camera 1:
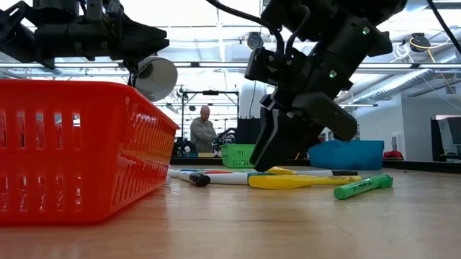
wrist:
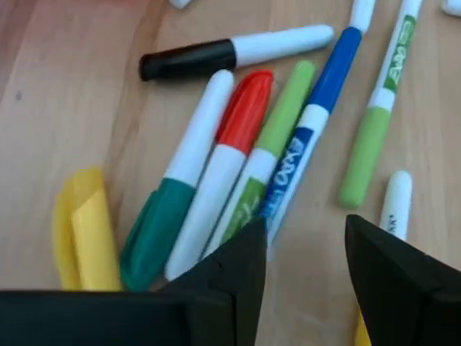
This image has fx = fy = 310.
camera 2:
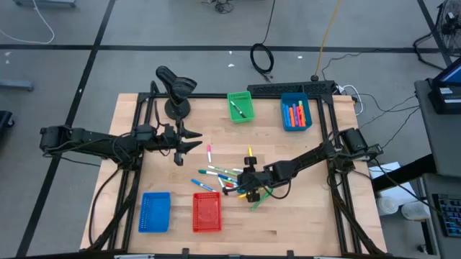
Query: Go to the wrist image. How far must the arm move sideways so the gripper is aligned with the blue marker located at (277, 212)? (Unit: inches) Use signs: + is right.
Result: -0.4
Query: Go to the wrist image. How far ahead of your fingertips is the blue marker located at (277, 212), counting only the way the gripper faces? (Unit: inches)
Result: 0.6
